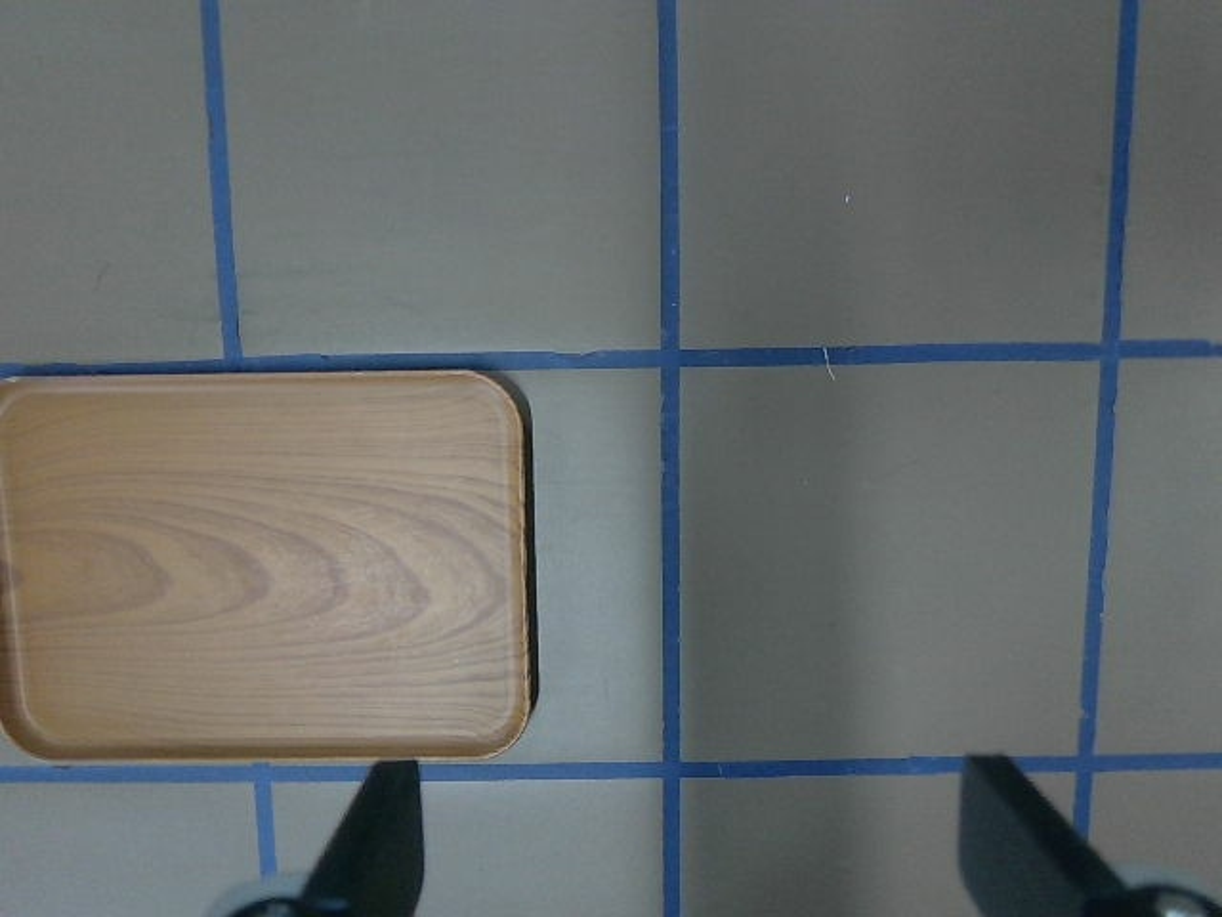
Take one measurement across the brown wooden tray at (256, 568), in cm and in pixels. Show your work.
True size: about 22.3 cm
Edges: (261, 374), (266, 756)
Size in the image = sqrt((266 - 261)^2 + (756 - 374)^2) = 382 px
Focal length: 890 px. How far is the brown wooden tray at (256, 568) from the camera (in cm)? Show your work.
Depth = focal length * true size / size in the image = 890 * 22.3 / 382 = 52.0 cm
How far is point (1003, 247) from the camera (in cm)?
48.0
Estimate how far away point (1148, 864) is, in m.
0.53
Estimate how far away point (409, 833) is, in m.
0.14
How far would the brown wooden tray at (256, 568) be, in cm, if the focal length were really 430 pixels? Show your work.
Depth = focal length * true size / size in the image = 430 * 22.3 / 382 = 25.1 cm
